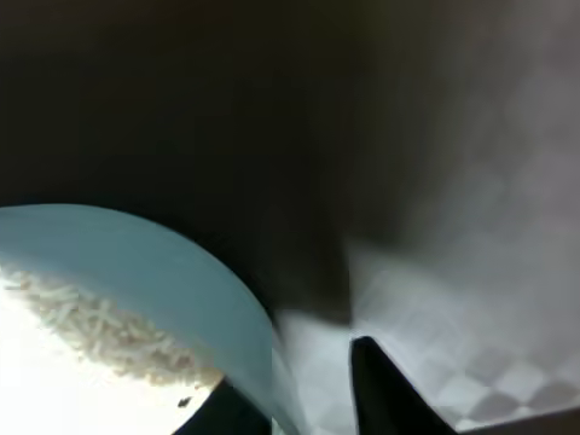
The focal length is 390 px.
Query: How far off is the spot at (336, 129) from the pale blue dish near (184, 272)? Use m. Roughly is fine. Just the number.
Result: 0.05
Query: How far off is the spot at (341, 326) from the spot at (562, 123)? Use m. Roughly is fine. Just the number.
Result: 0.07
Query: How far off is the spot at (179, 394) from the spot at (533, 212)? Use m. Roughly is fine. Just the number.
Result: 0.10
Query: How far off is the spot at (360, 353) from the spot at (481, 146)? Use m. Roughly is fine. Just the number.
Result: 0.05
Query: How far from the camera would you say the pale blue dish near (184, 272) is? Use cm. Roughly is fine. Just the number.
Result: 9
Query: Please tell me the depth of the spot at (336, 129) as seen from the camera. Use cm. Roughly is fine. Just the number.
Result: 9
